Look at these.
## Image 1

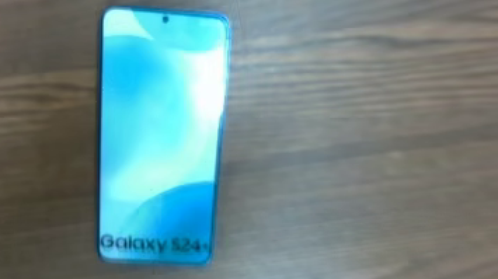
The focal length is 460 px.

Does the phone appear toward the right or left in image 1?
left

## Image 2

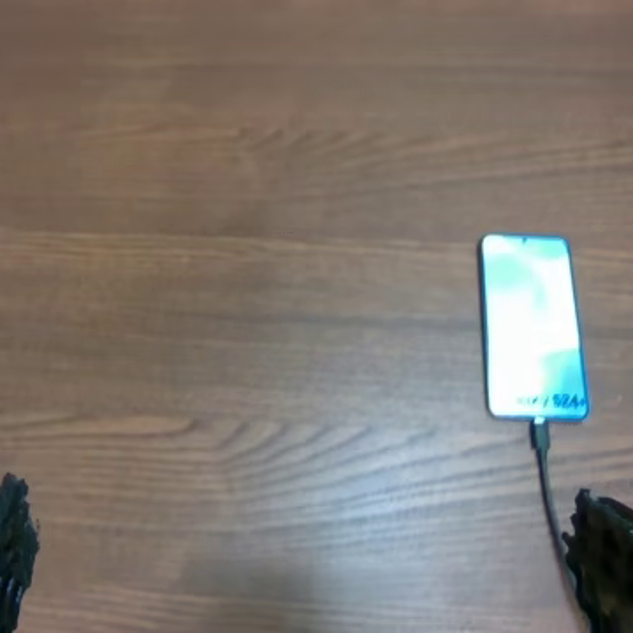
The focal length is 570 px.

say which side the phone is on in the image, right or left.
right

